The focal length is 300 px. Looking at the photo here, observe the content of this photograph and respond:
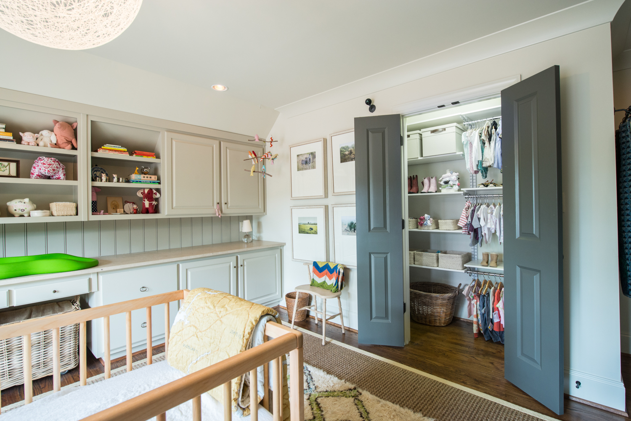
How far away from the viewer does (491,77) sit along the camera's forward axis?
2.21 m

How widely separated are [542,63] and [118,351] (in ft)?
12.4

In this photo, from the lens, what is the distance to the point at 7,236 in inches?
94.3

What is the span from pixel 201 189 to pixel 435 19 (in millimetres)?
2569

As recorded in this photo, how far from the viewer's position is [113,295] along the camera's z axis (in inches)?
94.0

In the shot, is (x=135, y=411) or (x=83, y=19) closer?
(x=135, y=411)

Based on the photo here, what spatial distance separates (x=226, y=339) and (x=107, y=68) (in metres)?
2.38

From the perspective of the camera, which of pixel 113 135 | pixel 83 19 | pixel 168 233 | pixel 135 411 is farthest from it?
pixel 168 233

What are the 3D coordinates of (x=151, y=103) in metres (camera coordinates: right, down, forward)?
(-1.50, -0.98, 2.75)

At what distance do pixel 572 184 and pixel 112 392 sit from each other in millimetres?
2691

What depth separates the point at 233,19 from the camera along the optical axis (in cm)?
186

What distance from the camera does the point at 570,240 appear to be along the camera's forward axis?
1.91 m

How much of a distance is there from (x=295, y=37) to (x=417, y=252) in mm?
2355

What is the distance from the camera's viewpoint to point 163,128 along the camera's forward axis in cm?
293

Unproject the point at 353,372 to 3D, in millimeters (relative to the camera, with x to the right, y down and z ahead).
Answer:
(287, 1203, 2238)

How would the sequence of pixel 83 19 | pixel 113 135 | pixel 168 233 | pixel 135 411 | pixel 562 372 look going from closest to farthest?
1. pixel 135 411
2. pixel 83 19
3. pixel 562 372
4. pixel 113 135
5. pixel 168 233

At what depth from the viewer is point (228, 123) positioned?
3387mm

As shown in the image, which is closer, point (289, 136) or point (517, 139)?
point (517, 139)

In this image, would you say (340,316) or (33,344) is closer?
(33,344)

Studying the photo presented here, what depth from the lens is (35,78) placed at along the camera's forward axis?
2164 millimetres

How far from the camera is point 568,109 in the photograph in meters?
1.90

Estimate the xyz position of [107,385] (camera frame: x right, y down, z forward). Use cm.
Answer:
(-87, 74, 126)

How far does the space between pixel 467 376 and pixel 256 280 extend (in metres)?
2.21
